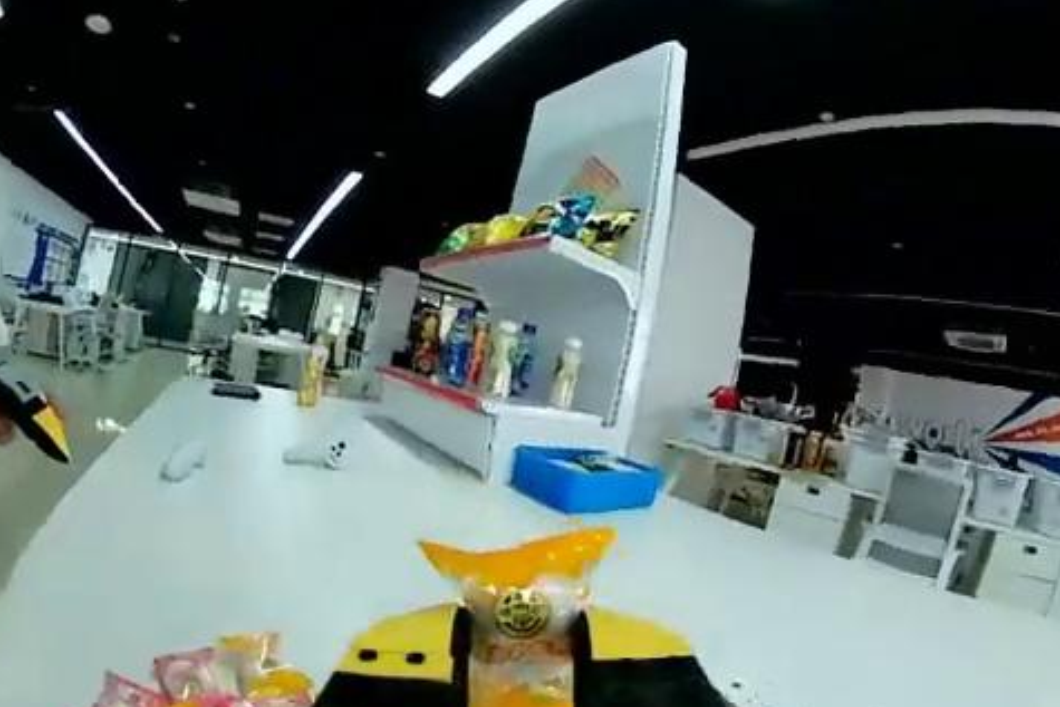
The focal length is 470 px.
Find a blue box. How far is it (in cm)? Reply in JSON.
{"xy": [581, 478], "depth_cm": 83.5}
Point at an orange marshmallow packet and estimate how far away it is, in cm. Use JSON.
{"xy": [514, 618], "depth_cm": 10.3}
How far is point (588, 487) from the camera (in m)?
0.846
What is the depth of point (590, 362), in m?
1.198
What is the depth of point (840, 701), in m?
0.292
